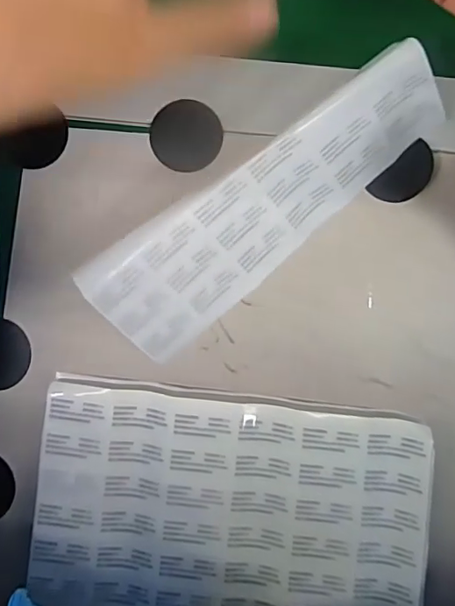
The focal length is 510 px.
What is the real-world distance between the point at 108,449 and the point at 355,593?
0.470 feet

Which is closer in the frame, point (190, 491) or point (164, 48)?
point (164, 48)

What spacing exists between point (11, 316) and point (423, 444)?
0.220 metres

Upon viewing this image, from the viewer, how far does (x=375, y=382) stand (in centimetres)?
28.1

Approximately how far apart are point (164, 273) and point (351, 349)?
107 millimetres

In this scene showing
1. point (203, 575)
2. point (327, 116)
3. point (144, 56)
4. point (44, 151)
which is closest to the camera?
point (144, 56)

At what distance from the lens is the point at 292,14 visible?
251mm

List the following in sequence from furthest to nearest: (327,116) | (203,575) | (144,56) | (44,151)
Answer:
(203,575) > (44,151) > (327,116) > (144,56)

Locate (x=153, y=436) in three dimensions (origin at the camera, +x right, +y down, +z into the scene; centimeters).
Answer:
(-3.8, 6.6, 27.5)

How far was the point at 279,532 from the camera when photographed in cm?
28.2

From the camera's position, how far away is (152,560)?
0.930 feet

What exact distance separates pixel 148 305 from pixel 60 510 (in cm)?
11.7

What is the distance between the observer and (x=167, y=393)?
0.271 meters

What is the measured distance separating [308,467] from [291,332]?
0.218 feet

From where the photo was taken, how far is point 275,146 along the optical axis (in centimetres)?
23.0

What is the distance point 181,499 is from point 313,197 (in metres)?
0.167

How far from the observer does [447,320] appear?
273 mm

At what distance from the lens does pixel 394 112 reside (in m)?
0.241

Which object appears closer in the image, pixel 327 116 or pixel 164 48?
pixel 164 48

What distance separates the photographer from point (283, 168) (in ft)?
0.782

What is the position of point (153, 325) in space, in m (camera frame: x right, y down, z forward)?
(-0.037, 0.010, 0.260)

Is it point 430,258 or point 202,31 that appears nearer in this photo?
point 202,31

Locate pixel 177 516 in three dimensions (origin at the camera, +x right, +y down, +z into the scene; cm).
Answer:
(-2.6, 10.5, 27.9)
